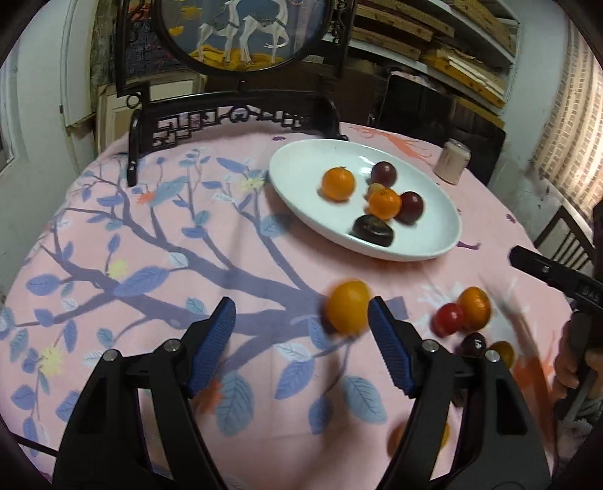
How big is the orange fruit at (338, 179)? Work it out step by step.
Real size: about 3.9 cm
Edges: (338, 167), (338, 201)
Apparent size = 201 - 167 = 34 px
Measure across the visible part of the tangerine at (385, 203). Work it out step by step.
Real size: about 3.7 cm
Edges: (370, 195), (399, 211)
Apparent size = sqrt((399 - 370)^2 + (211 - 195)^2) = 33 px
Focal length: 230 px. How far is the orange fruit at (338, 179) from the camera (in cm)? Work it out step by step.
Depth = focal length * real size / apparent size = 230 * 3.9 / 34 = 26.4 cm
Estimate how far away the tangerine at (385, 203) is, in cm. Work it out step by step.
Depth = focal length * real size / apparent size = 230 * 3.7 / 33 = 25.8 cm
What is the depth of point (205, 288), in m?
0.170
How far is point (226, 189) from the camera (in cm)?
26.2
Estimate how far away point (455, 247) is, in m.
0.267
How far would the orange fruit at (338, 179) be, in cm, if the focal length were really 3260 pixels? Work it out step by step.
Depth = focal length * real size / apparent size = 3260 * 3.9 / 34 = 373.9 cm
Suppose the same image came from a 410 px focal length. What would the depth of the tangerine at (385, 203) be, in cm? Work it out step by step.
Depth = focal length * real size / apparent size = 410 * 3.7 / 33 = 46.0 cm
